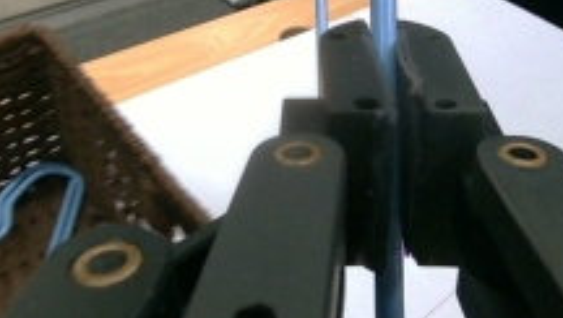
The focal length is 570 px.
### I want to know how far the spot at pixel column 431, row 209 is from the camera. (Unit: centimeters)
8.9 centimeters

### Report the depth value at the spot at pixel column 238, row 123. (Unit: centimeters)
47.7 centimeters

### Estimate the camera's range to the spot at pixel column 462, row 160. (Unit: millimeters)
85 millimeters

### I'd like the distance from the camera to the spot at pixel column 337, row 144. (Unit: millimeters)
82 millimeters

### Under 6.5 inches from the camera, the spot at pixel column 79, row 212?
no

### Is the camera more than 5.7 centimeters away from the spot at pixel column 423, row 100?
yes

